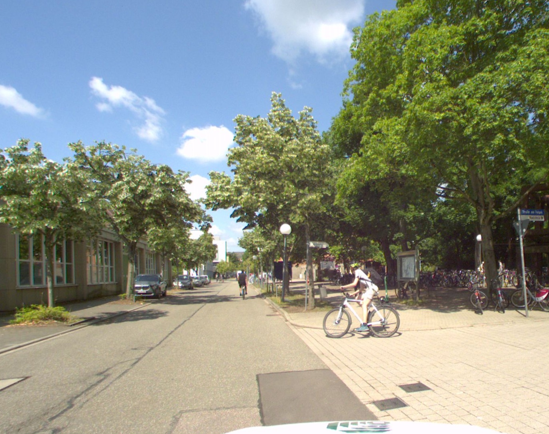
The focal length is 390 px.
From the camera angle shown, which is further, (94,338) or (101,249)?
(101,249)

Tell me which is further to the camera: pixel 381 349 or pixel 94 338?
pixel 94 338

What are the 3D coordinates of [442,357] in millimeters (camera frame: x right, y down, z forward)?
(2830, 2313, 5926)

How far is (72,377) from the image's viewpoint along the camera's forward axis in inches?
251

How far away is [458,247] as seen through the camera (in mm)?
41696

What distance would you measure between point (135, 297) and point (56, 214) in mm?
10991

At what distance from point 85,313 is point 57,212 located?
612 cm

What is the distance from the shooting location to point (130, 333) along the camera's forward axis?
11326 mm

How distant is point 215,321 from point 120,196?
358 inches

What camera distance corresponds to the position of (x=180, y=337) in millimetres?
9920

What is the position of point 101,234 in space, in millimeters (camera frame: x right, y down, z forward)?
(-5948, 736, 15514)

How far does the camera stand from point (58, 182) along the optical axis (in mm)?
12928

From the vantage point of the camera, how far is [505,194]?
34.1m

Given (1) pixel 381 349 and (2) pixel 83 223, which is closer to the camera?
(1) pixel 381 349

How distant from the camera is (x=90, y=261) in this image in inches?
1111

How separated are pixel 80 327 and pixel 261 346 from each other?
7.72 meters

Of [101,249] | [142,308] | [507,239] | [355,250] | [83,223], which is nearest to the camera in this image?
[83,223]

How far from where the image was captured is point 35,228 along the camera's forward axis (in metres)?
12.5

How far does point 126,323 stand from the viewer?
1386 cm

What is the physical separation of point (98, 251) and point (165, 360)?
80.3 ft

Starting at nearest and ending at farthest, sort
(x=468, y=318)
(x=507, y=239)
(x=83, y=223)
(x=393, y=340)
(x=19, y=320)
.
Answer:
(x=393, y=340) → (x=468, y=318) → (x=83, y=223) → (x=19, y=320) → (x=507, y=239)

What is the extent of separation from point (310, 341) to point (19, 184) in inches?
390

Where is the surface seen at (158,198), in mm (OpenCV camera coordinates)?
(-5018, -681, 19493)
